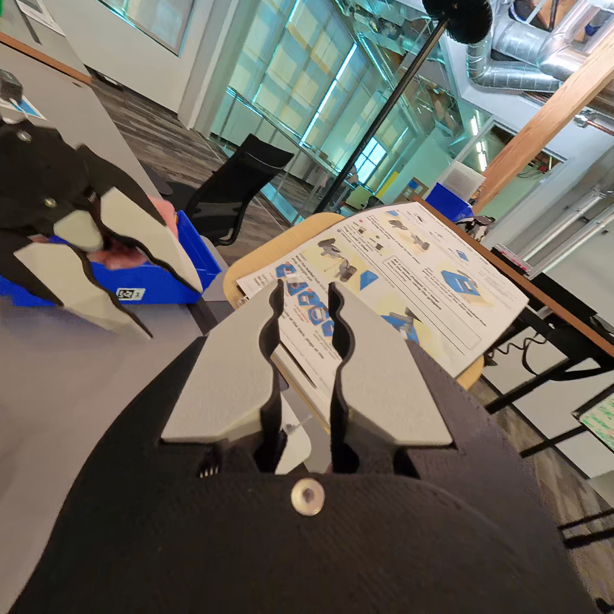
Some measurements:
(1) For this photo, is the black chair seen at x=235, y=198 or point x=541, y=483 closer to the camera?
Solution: black chair seen at x=235, y=198
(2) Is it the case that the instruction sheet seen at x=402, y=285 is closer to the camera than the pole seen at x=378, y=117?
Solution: Yes.
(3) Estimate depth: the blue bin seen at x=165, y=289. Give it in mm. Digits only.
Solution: 488
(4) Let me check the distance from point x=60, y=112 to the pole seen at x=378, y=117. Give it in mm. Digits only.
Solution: 1459
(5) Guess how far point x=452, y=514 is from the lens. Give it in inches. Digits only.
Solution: 1.9
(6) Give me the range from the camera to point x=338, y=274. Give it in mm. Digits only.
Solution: 406
